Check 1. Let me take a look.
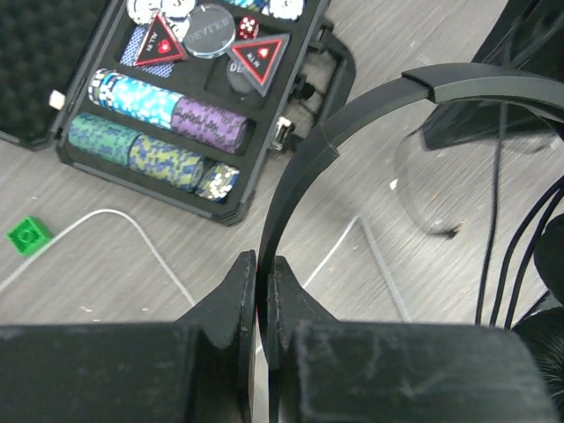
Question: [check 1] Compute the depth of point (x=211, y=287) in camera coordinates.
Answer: about 41.6 centimeters

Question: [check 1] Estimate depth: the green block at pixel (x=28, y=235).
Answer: about 40.8 centimeters

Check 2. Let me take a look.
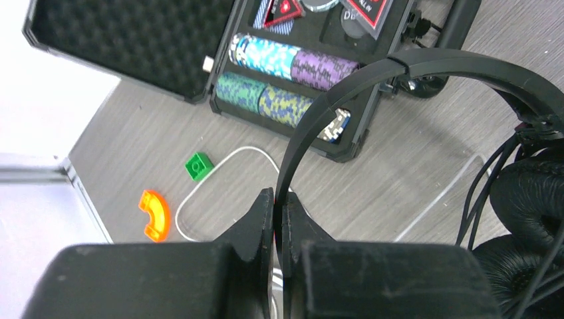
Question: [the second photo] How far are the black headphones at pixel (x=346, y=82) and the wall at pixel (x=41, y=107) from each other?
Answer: about 62.7 centimeters

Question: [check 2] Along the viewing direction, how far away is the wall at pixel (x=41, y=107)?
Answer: about 52.2 centimeters

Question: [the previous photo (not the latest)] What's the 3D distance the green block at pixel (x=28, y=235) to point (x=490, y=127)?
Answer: about 44.8 centimeters

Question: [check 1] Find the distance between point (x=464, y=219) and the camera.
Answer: about 42.3 centimeters

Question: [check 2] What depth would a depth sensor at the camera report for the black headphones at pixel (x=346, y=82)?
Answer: about 10.8 centimeters

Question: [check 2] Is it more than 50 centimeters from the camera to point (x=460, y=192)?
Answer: no

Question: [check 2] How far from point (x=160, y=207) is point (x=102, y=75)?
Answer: about 29.0 centimeters

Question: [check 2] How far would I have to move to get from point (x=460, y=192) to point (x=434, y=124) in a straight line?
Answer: about 7.9 centimeters

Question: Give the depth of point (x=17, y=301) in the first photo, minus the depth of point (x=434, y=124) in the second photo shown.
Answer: 9.0 centimeters

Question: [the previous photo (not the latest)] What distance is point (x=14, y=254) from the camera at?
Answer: about 42.2 centimeters

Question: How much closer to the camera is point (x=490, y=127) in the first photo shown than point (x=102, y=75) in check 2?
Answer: 33.1 centimeters

